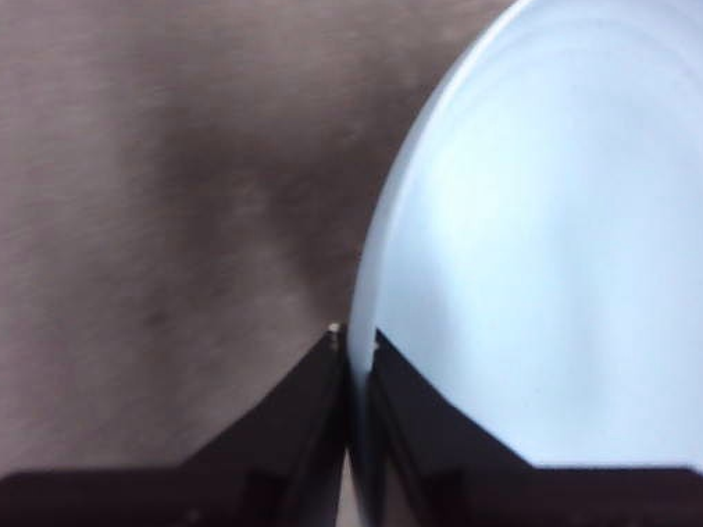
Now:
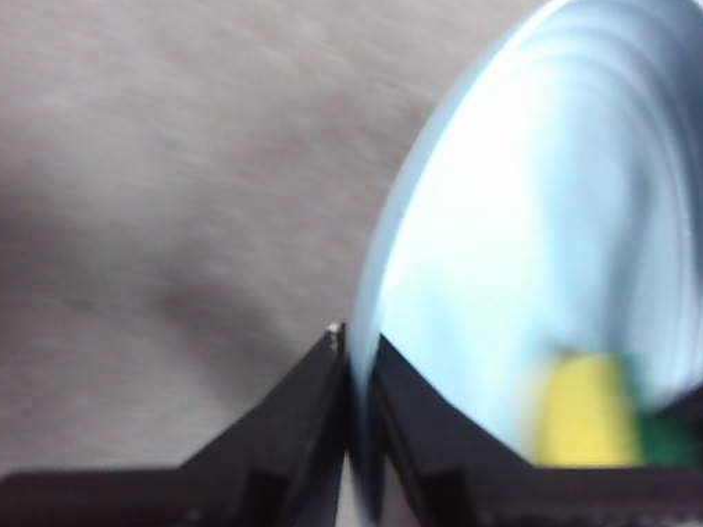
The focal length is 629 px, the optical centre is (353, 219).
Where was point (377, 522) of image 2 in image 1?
on the gripper
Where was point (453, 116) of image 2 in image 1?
moved
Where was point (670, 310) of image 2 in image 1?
out of view
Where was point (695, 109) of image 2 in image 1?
out of view
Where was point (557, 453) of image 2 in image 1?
out of view
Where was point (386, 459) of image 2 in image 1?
on the gripper
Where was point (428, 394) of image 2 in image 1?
on the gripper
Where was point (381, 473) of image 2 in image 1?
on the gripper
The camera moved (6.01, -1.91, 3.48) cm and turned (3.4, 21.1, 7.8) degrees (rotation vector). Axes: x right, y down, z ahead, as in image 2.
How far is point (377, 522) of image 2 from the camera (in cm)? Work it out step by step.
In image 1: it moves with the camera, so can't triangulate
Depth ≈ 10.7 cm
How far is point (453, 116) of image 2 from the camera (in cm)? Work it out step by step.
In image 1: it moved, so can't triangulate
Depth ≈ 13.7 cm
